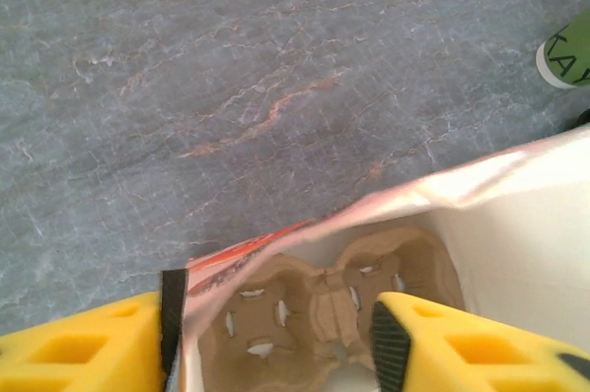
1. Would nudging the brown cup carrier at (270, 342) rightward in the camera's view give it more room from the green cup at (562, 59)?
No
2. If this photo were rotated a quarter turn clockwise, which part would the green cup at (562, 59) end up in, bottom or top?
Bottom
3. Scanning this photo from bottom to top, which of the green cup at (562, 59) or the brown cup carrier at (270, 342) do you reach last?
The green cup
